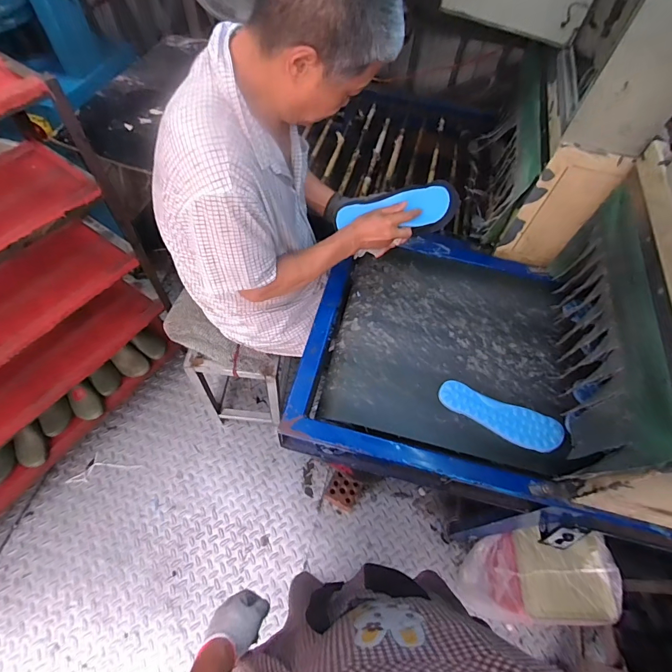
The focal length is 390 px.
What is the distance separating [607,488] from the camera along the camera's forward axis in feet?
2.172

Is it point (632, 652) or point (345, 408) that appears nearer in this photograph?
point (345, 408)

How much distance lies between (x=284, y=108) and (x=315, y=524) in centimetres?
133.0

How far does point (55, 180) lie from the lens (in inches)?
36.35

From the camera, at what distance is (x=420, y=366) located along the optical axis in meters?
0.889

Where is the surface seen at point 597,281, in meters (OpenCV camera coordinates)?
(0.560, -0.117, 0.837)

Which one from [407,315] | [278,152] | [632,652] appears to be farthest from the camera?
[632,652]

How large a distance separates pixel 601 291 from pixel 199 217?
805 mm

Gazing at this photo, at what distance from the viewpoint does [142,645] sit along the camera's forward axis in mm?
1256

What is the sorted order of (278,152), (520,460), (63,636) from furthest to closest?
(63,636)
(520,460)
(278,152)

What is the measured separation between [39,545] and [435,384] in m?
1.505

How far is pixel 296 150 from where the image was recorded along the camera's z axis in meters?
0.844

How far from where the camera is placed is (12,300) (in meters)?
1.069

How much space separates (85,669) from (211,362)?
1064 millimetres

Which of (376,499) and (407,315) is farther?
(376,499)

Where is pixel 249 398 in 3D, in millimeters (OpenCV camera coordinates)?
(-366, 264, 1659)

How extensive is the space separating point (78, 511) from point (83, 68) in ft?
5.239

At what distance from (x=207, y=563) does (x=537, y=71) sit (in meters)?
2.010

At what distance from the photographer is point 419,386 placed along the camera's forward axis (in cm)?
86.1

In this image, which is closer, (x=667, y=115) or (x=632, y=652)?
(x=667, y=115)

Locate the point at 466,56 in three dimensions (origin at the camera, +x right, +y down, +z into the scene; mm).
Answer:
(740, -1579, 2211)

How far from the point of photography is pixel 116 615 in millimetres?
1294

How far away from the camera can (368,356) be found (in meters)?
0.892
